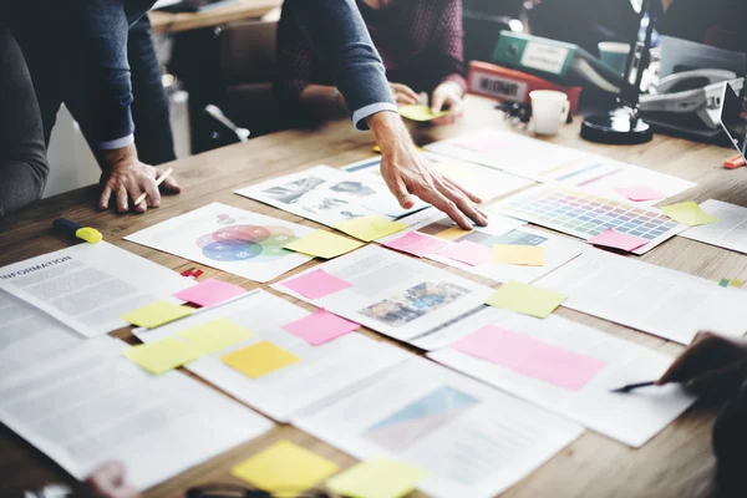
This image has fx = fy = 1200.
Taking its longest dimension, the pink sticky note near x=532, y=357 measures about 17 cm.
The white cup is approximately 9 cm in width.
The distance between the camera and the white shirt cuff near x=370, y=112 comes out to 205 cm.
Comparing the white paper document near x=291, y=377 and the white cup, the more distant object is the white cup.
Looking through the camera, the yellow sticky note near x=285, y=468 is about 131 cm away.
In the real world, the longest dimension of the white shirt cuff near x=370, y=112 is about 7 cm.
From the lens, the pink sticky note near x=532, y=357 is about 150 cm away.
